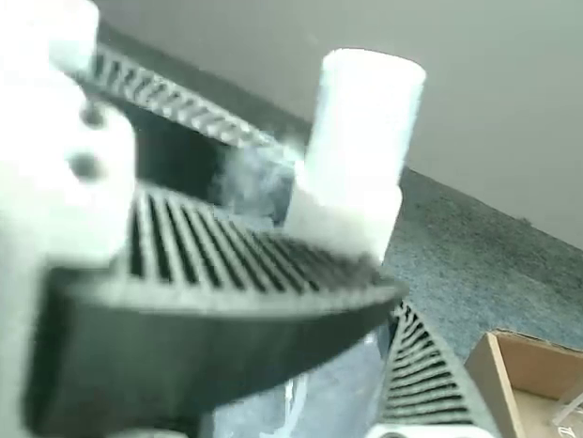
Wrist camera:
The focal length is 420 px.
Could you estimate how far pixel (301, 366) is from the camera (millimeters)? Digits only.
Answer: 65
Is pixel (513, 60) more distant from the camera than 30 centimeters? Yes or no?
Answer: Yes
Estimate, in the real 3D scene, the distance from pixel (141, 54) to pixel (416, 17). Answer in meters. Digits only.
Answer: 0.359
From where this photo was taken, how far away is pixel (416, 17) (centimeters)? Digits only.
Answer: 40.4
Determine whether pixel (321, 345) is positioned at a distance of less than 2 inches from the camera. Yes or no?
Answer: No
